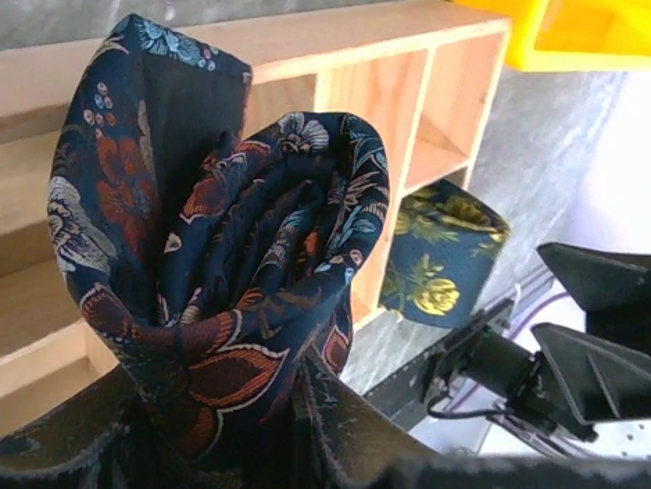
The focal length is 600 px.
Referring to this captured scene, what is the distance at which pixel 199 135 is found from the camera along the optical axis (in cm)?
13.5

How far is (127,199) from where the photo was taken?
0.112m

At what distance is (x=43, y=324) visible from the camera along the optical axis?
0.189m

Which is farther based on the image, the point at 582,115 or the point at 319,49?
the point at 582,115

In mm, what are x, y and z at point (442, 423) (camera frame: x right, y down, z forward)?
(146, 228, 775)

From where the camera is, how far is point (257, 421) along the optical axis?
10.0 centimetres

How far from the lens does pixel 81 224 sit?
9.7 cm

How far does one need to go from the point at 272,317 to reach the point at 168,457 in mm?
33

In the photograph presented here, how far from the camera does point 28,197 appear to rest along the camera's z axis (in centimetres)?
20.4

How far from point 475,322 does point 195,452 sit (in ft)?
2.126

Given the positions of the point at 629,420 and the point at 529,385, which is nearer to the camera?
the point at 629,420

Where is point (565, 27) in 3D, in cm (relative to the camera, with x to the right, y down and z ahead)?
(22.5, -20.5, 60.0)

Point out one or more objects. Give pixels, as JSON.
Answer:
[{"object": "rolled tie", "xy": [228, 247]}]

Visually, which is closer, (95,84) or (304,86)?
(95,84)

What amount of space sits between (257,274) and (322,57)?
0.117 metres

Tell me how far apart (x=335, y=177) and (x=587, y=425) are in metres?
0.585

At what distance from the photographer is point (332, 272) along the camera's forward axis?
10.3cm

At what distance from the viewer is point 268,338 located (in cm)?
9.5
